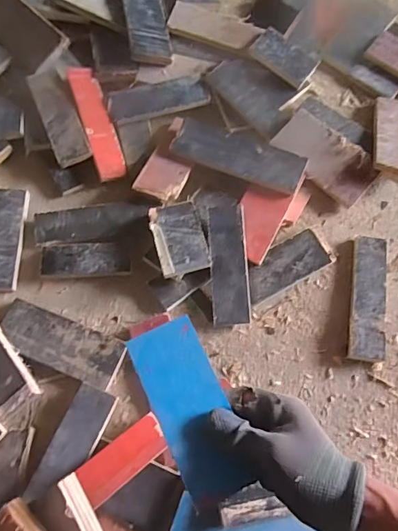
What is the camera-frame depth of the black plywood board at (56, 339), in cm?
53.4
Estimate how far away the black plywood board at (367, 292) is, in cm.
56.3
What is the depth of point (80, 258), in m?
0.569
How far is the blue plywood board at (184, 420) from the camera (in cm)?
37.0
